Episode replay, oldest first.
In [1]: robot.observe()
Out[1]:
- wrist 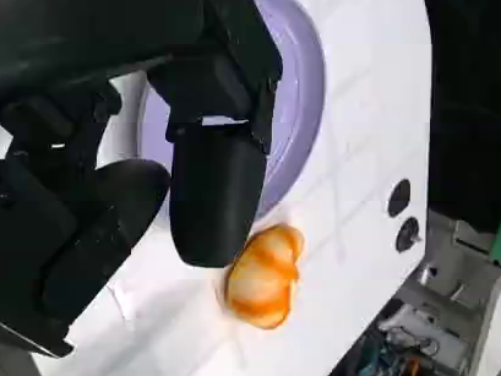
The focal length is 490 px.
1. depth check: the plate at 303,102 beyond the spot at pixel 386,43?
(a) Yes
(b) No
b
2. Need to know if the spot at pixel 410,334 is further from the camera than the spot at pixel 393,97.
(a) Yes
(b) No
a
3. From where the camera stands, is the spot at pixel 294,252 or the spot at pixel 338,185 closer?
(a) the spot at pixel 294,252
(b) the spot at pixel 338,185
a
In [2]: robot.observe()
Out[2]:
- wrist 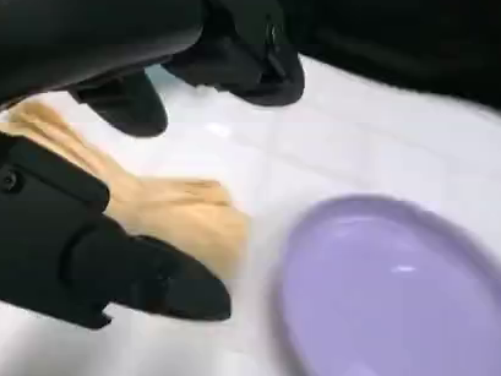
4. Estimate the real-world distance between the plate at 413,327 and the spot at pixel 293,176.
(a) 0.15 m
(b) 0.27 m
a
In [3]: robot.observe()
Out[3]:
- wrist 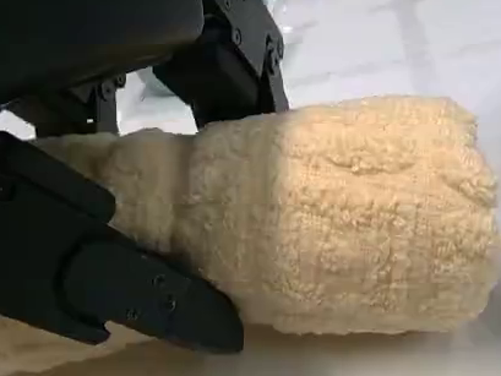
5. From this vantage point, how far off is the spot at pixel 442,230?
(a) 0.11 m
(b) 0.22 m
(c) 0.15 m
a
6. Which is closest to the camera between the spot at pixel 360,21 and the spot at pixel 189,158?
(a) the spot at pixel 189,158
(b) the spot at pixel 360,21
a
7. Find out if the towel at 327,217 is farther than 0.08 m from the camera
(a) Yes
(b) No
a
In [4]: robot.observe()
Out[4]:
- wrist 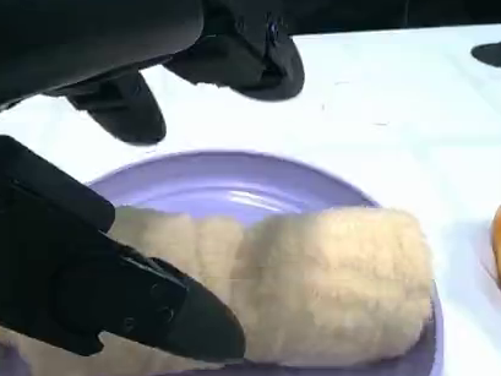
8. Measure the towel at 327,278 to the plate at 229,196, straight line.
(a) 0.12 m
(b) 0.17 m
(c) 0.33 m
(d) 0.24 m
a
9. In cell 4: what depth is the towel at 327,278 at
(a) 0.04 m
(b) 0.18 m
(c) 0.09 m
b
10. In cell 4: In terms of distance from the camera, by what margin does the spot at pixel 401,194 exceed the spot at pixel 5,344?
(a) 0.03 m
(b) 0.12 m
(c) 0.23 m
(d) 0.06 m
b
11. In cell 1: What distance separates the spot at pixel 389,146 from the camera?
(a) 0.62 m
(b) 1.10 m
a
